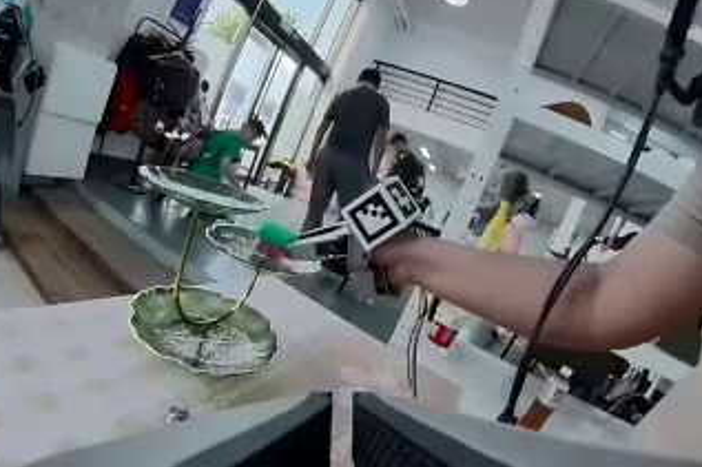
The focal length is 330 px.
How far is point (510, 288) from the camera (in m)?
0.367
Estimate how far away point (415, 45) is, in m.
6.523
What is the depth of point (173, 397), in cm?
39.3
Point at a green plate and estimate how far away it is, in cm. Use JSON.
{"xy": [209, 195], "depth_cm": 41.8}
